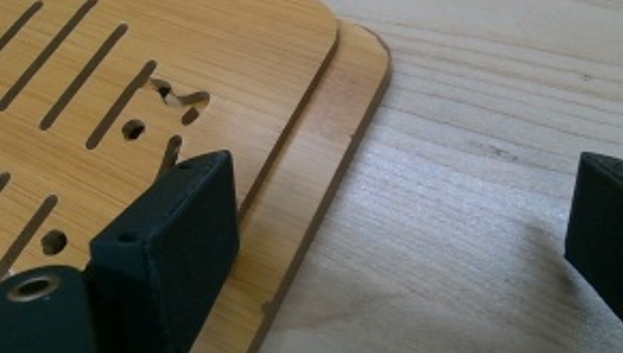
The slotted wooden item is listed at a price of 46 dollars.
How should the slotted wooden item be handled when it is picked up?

Grip it firmly by its outer edge and keep it level while lifting.

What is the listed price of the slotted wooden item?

46 dollars

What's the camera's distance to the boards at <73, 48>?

About 13.9 cm

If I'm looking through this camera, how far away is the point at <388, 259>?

About 10.9 cm

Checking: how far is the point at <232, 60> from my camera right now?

About 13.0 cm

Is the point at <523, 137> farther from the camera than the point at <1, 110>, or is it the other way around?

The point at <1, 110>

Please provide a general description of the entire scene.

A light brown wooden item with rounded corners, made of overlapping flat layers, lies on a pale wood-grained surface. The upper layer has elongated slots and several holes cut through it. Dark gripper fingers are visible at the left and right of the view.

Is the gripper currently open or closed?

Open

